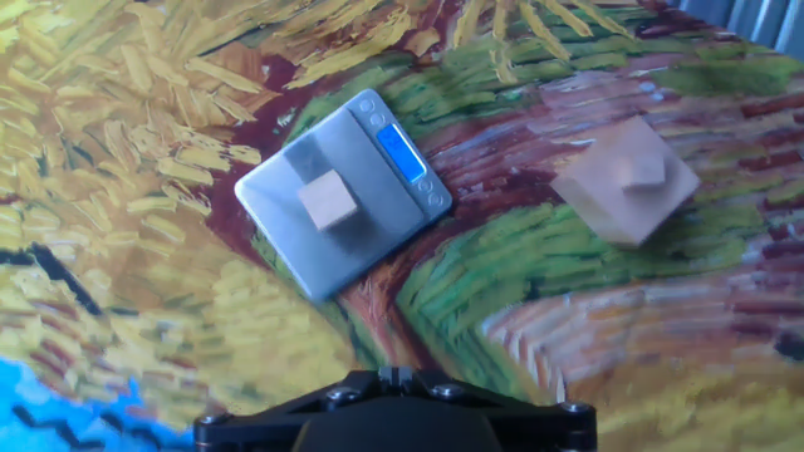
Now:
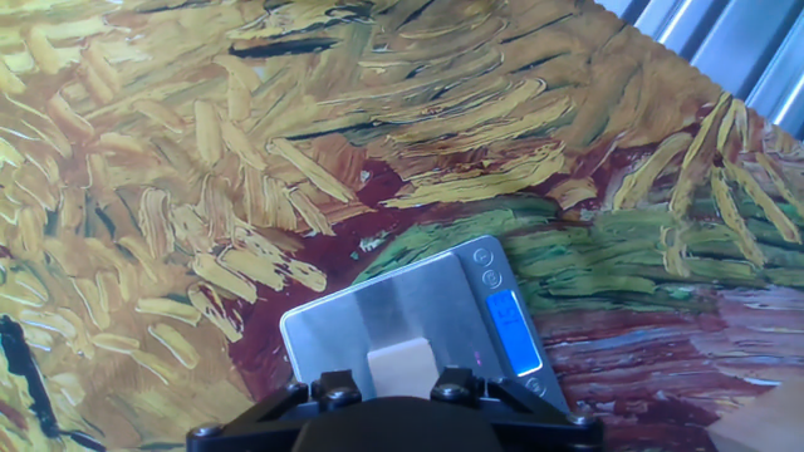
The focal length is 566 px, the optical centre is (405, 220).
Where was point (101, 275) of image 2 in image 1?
[93, 194]
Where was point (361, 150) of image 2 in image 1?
[256, 50]
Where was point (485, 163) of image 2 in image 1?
[353, 36]
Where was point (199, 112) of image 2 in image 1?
[126, 53]
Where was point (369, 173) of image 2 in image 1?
[269, 66]
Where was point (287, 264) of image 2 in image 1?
[227, 149]
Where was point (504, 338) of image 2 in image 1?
[395, 159]
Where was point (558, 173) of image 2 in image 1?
[408, 30]
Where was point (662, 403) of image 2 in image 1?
[516, 175]
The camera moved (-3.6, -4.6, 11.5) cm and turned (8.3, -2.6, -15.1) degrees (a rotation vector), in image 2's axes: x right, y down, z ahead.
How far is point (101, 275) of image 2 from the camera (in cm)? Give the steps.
In image 1: (93, 194)
Lens distortion: small
With the camera's turn undone = (93, 194) rotated by (-8.3, 2.6, 15.1) degrees = (134, 200)
Parallax in y = 200 - 275 = -75 px
Pixels from centre = 200 - 220 = -20 px
Depth = (focal length * move down - pixels from centre * move ahead) / parallax = (566 * (-4.6) - (-20) * 11.5) / (-75) = (-2603.6 - (-230)) / (-75) = -2373.6 / (-75) = 31.6 cm
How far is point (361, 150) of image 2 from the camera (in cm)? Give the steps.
In image 1: (256, 50)
Lens distortion: small
With the camera's turn undone = (256, 50) rotated by (-8.3, 2.6, 15.1) degrees = (324, 109)
Parallax in y = 109 - 150 = -41 px
Pixels from centre = 109 - 220 = -111 px
Depth = (focal length * move down - pixels from centre * move ahead) / parallax = (566 * (-4.6) - (-111) * 11.5) / (-41) = (-2603.6 - (-1276.5)) / (-41) = -1327.1 / (-41) = 32.4 cm
